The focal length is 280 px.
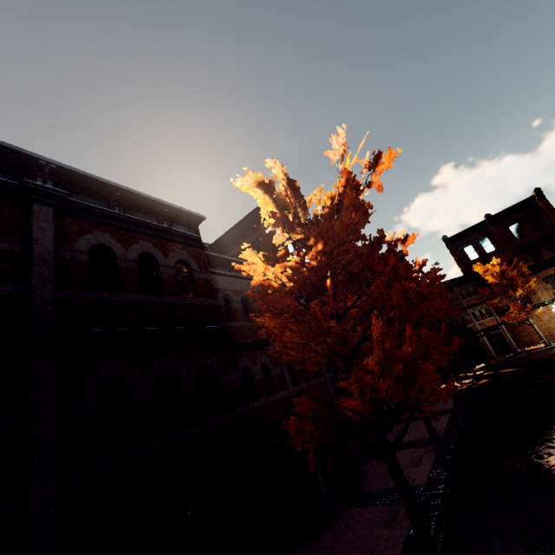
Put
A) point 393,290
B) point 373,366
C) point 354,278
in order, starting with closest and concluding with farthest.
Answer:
1. point 373,366
2. point 393,290
3. point 354,278

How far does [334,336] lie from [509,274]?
32.7 m

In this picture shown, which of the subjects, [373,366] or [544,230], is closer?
[373,366]

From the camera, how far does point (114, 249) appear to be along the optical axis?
19.8ft

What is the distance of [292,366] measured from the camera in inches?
464

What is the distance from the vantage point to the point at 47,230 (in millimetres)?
5023

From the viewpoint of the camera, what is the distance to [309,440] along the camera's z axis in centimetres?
644

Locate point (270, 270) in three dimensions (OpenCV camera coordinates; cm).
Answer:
(-18, -18, 674)

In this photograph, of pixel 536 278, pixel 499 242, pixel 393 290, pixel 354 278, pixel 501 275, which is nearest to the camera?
pixel 393 290

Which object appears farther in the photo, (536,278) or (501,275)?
(536,278)

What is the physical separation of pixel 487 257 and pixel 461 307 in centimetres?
740

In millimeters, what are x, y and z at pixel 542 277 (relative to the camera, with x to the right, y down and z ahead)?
(29237, -48, 30625)

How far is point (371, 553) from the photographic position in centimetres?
696

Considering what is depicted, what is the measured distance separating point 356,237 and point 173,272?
16.1ft

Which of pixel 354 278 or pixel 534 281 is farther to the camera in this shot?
pixel 534 281

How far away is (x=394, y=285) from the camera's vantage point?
6887 millimetres

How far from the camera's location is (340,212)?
7242 millimetres

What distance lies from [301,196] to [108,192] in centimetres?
466

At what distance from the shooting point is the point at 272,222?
29.6 feet

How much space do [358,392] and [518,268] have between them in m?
32.9

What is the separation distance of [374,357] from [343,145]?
16.0ft

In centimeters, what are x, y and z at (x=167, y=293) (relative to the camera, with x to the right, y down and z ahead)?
(-260, 38, 658)

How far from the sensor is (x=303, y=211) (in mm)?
7754
